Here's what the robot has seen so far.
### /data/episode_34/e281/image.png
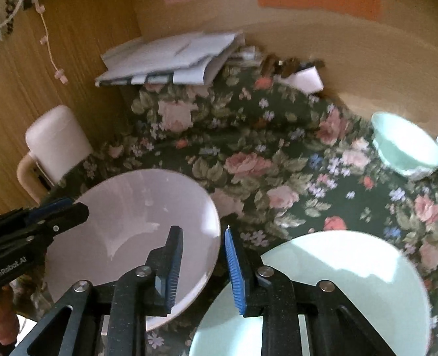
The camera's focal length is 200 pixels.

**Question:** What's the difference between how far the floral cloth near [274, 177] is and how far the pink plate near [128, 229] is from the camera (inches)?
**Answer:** 2.6 in

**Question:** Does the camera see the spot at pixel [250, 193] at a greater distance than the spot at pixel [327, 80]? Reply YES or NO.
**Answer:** NO

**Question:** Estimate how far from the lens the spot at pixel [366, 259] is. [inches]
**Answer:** 4.9 in

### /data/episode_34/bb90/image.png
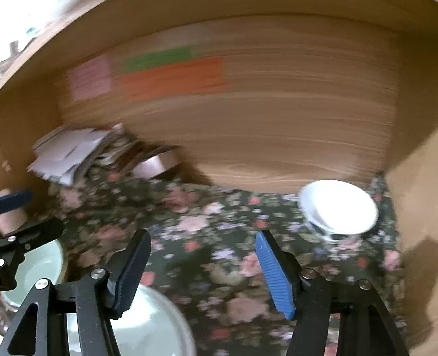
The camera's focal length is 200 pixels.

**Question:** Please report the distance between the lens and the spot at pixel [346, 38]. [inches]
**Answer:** 8.3 in

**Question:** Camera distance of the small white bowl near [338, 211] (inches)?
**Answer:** 13.1 in

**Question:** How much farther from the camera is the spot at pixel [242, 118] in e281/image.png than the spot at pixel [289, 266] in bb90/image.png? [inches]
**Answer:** 7.3 in

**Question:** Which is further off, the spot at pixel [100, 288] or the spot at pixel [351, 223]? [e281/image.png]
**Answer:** the spot at pixel [351, 223]

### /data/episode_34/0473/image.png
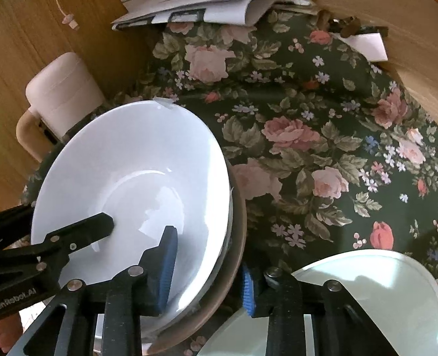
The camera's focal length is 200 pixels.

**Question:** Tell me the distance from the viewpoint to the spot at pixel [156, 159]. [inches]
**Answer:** 5.6 in

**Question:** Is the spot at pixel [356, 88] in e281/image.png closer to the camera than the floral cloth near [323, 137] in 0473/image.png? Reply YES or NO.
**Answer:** NO

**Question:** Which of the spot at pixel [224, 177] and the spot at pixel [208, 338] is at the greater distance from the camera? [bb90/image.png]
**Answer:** the spot at pixel [224, 177]

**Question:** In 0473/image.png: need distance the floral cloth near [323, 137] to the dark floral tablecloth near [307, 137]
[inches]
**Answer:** 0.7 in

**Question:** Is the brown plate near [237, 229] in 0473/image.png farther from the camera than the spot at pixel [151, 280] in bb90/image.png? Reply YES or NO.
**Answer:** NO

